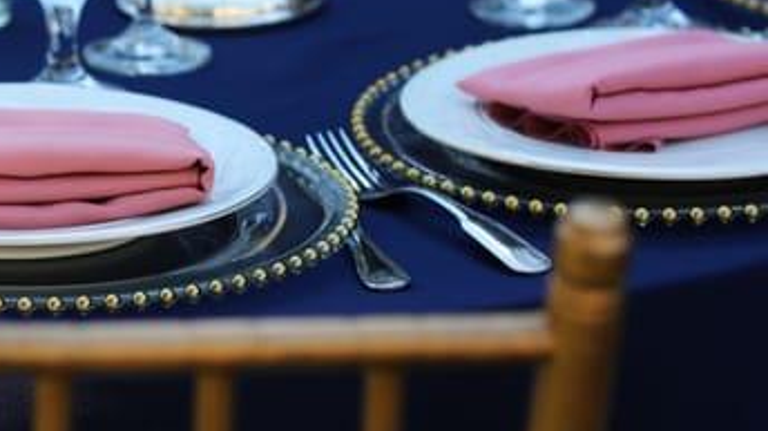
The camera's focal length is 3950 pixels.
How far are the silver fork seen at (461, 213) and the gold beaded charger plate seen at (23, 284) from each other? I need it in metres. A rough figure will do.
0.2 m
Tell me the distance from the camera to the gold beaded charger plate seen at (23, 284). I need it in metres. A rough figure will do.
1.9 m
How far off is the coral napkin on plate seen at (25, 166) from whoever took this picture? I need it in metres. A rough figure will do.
1.9 m
